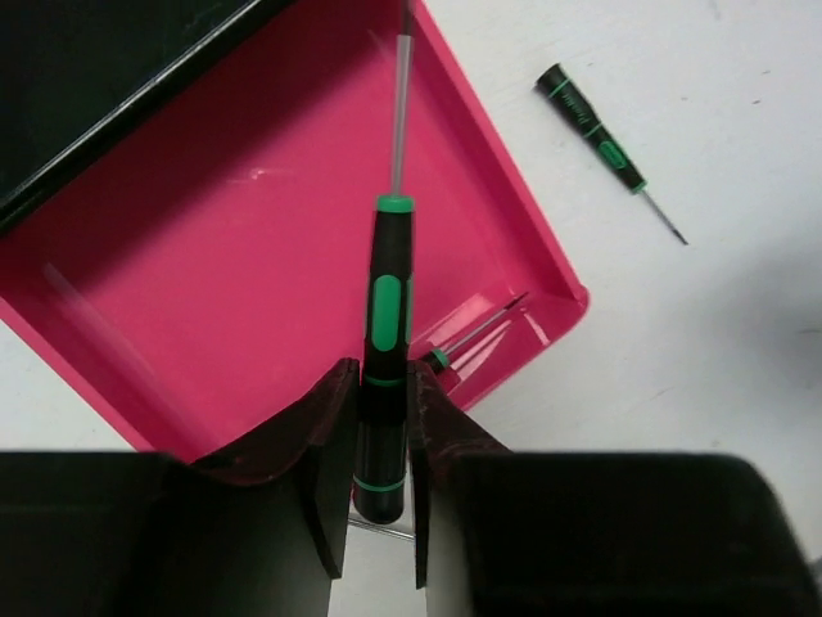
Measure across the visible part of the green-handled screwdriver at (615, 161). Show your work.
Physical size ≈ 13.9 cm
Opposite edges: (545, 72), (674, 236)
Size in the image = √((674 − 545)² + (236 − 72)²) = 209 px
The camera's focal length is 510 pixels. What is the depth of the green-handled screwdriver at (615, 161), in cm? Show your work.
Distance = focal length × physical size ÷ size in the image = 510 × 13.9 ÷ 209 = 33.9 cm
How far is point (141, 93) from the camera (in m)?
0.138
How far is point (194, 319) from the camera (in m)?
0.198
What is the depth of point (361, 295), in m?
0.213
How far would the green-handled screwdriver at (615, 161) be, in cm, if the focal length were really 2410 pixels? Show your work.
Distance = focal length × physical size ÷ size in the image = 2410 × 13.9 ÷ 209 = 160.3 cm
